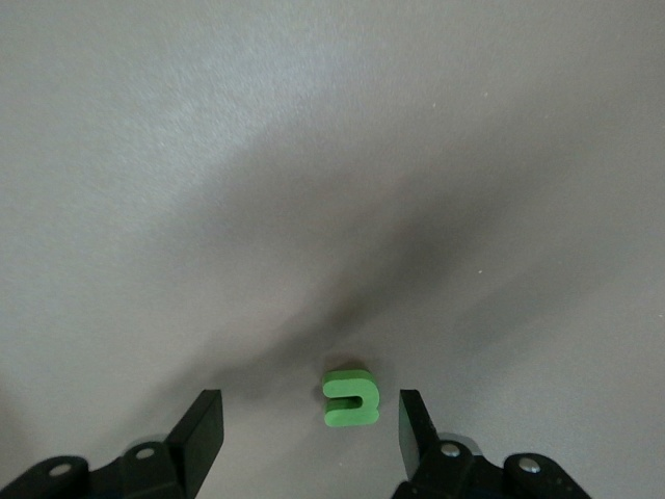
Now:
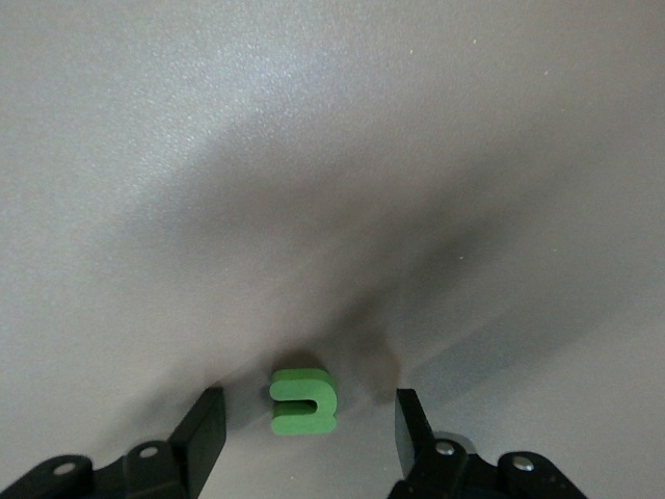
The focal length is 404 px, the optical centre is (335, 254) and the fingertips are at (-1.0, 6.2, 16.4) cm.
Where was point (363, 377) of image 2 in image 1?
[399, 375]
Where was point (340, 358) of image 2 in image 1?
[379, 359]
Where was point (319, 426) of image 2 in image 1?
[364, 418]
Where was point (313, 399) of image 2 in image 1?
[359, 395]
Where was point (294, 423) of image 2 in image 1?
[343, 416]
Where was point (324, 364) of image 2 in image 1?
[366, 365]
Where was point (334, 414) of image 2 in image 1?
[377, 407]
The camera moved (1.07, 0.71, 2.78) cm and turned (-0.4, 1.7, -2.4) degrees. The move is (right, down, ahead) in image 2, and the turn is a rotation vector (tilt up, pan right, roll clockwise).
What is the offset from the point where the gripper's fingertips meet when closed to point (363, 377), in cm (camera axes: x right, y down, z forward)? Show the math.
In image 1: (399, 375)
Lens distortion: small
Without the rotation = (399, 375) rotated by (0.4, -1.7, 2.4) degrees = (382, 374)
Shift in x = 382 - 363 = 19 px
Pixels from centre = 382 - 335 = 47 px
Depth = (focal length * move right - pixels from centre * move ahead) / shift = (404 * 1.07 - 47 * 2.78) / 19 = (432.28 - 130.66) / 19 = 301.62 / 19 = 15.9 cm
Right of the camera = (x - centre x) * depth / focal length = (363 - 335) * 15.9 / 404 = 1.1 cm
Down from the camera = (y - centre y) * depth / focal length = (377 - 254) * 15.9 / 404 = 4.8 cm
From the fingertips = (right, down, depth) - fingertips = (1.1, 4.8, 15.9) - (-1.0, 6.2, 16.4) = (2.1, -1.4, -0.5) cm
Between the fingers? maybe
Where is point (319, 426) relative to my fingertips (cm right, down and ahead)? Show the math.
In image 1: (364, 418)
Lens distortion: small
Without the rotation = (364, 418) rotated by (0.4, -1.7, 2.4) degrees = (345, 415)
Shift in x = 345 - 319 = 26 px
Pixels from centre = 345 - 335 = 10 px
Depth = (focal length * move right - pixels from centre * move ahead) / shift = (404 * 1.07 - 10 * 2.78) / 26 = (432.28 - 27.8) / 26 = 404.48 / 26 = 15.6 cm
Right of the camera = (x - centre x) * depth / focal length = (319 - 335) * 15.6 / 404 = -0.6 cm
Down from the camera = (y - centre y) * depth / focal length = (426 - 254) * 15.6 / 404 = 6.6 cm
From the fingertips = (right, down, depth) - fingertips = (-0.6, 6.6, 15.6) - (-1.0, 6.2, 16.4) = (0.4, 0.4, -0.8) cm
Between the fingers? yes
